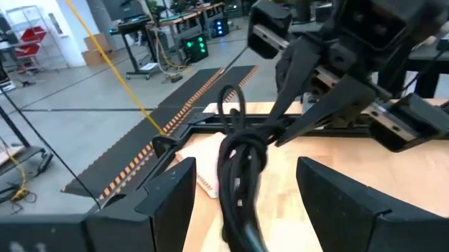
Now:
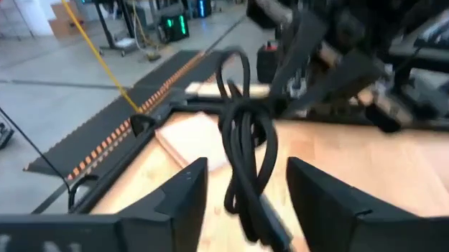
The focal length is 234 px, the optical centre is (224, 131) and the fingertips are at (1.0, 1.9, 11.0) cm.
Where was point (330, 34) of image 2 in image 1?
[324, 61]
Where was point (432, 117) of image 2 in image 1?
[437, 134]
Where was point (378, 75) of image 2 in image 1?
[373, 97]
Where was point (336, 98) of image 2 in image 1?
[336, 118]
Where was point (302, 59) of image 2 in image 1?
[298, 86]
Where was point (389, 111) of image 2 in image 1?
[391, 129]
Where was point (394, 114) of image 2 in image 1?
[397, 132]
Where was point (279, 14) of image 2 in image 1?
[276, 44]
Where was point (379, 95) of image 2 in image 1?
[379, 115]
